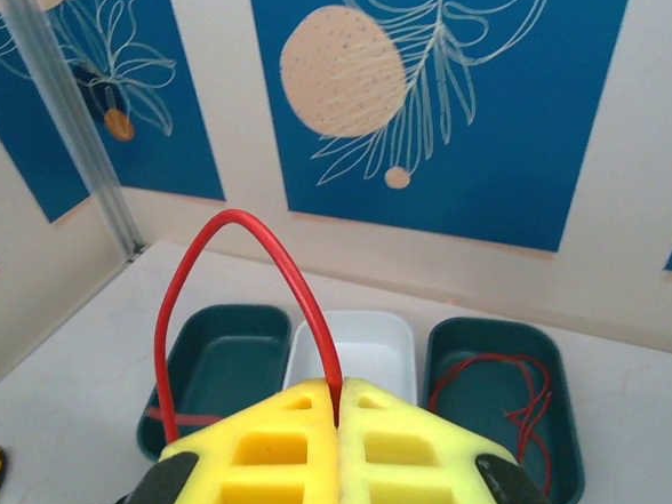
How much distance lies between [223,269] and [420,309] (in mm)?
375

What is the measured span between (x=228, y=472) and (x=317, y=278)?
75.0cm

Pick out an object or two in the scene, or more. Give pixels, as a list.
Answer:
- red cable (234, 215)

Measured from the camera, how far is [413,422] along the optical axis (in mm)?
74

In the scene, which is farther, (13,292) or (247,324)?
(13,292)

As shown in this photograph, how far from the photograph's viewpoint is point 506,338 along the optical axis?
2.039 ft

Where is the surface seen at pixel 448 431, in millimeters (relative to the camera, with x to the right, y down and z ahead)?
(18, 28, 71)

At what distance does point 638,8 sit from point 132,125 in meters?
0.728

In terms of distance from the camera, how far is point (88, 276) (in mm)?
890

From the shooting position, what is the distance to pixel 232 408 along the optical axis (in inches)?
24.27

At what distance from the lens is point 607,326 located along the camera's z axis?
0.663 metres

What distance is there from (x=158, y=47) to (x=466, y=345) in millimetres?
624

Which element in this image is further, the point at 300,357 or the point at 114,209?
the point at 114,209

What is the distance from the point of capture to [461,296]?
0.734 metres

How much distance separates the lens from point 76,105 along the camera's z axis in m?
0.770

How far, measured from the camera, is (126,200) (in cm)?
90.4

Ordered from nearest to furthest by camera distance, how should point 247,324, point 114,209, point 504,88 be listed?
point 504,88, point 247,324, point 114,209

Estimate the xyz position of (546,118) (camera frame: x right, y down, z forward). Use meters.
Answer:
(0.243, -0.154, 0.515)
